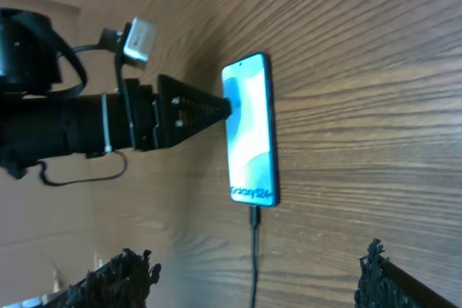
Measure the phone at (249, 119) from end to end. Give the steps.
True size ~ 16.0 cm
Endpoints: (245, 58), (255, 205)
Size in the image = sqrt((255 - 245)**2 + (205 - 58)**2) = 147 px
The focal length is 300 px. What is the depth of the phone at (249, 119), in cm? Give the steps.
Distance from the camera = focal length * true size / size in the image = 300 * 16.0 / 147 = 32.7 cm
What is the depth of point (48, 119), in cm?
26.7
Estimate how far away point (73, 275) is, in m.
0.835
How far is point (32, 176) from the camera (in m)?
0.791
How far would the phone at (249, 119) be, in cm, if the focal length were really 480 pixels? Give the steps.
Distance from the camera = focal length * true size / size in the image = 480 * 16.0 / 147 = 52.2 cm
